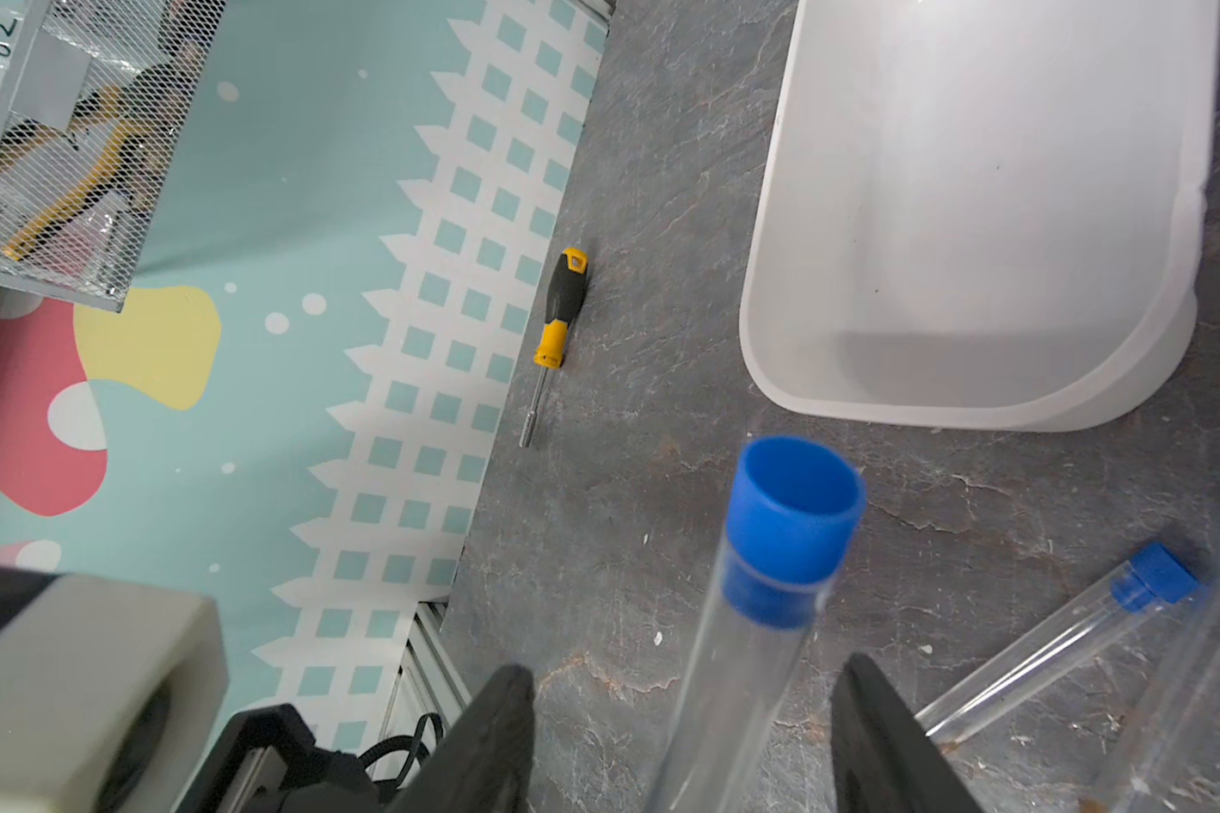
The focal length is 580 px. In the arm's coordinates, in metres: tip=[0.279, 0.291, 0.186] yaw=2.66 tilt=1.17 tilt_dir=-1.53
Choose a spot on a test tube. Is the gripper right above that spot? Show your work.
Test tube: pixel (1167, 724)
Spot straight below the gripper: (1071, 702)
Offset right in the image ≈ 0.026 m
Offset up in the image ≈ -0.006 m
Image right, in the arm's axes = (cos(yaw), sin(yaw)) = (cos(2.66), sin(2.66)) = (-0.886, 0.463)
Image up, in the arm's axes = (-sin(yaw), cos(yaw)) = (-0.463, -0.886)
Move = offset right × image right + offset up × image up = 0.026 × (-0.886, 0.463) + (-0.006) × (-0.463, -0.886) = (-0.020, 0.017) m
Target = tip + move = (0.279, 0.291) + (-0.020, 0.017) = (0.259, 0.308) m
Distance to move = √((-0.020)² + 0.017²) = 0.026 m
Lined up (within 0.02 m)? 0.026 ≥ 0.02, so no
